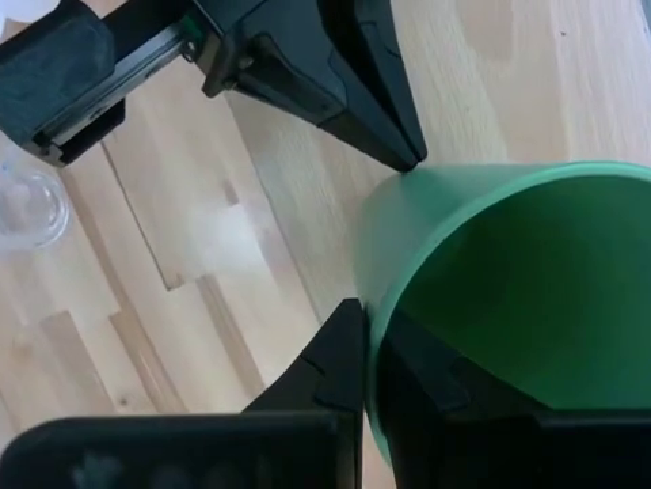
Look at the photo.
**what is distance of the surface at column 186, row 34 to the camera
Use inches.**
~5.2 in.

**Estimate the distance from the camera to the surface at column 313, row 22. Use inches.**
~5.2 in.

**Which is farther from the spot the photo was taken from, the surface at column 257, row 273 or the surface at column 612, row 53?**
The surface at column 257, row 273.

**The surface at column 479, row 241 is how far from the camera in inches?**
~7.0 in.

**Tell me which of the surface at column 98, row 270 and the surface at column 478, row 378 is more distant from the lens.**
The surface at column 98, row 270.

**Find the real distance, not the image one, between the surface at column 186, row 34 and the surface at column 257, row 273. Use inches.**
~10.1 in.

